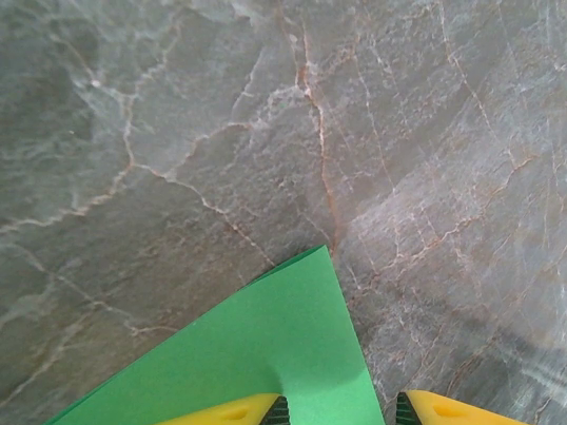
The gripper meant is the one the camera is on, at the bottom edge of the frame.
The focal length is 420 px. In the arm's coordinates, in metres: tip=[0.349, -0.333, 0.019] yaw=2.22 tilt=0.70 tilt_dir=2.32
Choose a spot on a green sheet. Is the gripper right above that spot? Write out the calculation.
Green sheet: pixel (281, 336)
Where the gripper would land: (319, 392)
Error right in the image ≈ -0.009 m
Error up in the image ≈ 0.019 m
Image right, in the arm's axes = (cos(yaw), sin(yaw)) = (cos(2.22), sin(2.22)) = (-0.605, 0.797)
Image up, in the arm's axes = (-sin(yaw), cos(yaw)) = (-0.797, -0.605)
Move = error right × image right + error up × image up = -0.009 × (-0.605, 0.797) + 0.019 × (-0.797, -0.605) = (-0.010, -0.019) m
New position = tip + move = (0.349, -0.333) + (-0.010, -0.019) = (0.339, -0.352) m
Distance to move = √((-0.010)² + (-0.019)²) = 0.021 m
Lined up (within 0.02 m)? 0.021 ≥ 0.02, so no
